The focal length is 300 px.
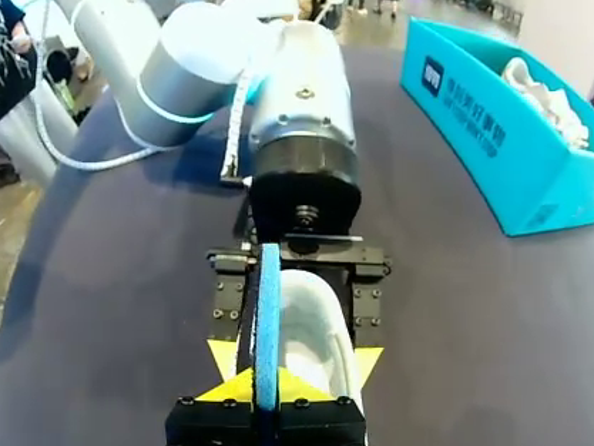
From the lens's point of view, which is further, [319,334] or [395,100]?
[395,100]

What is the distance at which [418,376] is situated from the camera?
0.695 feet

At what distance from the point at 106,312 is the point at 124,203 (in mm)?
150

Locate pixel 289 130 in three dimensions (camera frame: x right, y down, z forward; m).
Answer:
(-0.005, -0.072, 0.226)

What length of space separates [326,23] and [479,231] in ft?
7.08

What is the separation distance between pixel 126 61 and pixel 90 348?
30.2 cm

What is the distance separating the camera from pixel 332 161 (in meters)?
0.16

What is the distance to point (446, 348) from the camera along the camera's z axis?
226mm

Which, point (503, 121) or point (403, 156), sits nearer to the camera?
point (503, 121)

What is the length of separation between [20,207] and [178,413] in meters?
2.39

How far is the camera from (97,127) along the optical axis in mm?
466

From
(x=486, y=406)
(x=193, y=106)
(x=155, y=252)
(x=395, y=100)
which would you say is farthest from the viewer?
(x=395, y=100)

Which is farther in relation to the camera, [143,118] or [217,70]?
[143,118]

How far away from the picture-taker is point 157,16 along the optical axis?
1.95 meters

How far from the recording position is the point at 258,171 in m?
0.17

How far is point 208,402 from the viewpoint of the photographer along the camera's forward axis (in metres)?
0.08

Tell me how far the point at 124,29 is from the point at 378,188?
0.35 metres

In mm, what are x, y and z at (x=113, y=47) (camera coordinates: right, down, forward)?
(-193, -203, 245)

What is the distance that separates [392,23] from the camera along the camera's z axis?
346.4 centimetres

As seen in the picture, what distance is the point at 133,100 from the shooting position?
0.27 meters

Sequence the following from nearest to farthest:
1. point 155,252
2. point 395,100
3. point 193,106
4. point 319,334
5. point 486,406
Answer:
point 319,334 < point 486,406 < point 193,106 < point 155,252 < point 395,100

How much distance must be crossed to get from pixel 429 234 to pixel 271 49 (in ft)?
0.81

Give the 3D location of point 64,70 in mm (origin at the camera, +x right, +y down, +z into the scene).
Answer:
(-2409, -1774, 2206)
